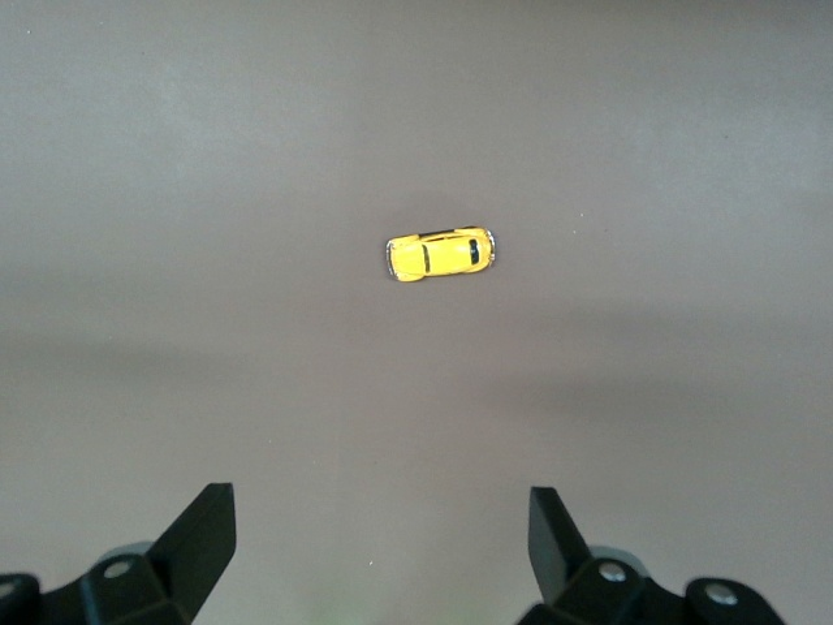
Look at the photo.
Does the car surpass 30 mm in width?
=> yes
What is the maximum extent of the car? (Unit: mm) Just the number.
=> 114
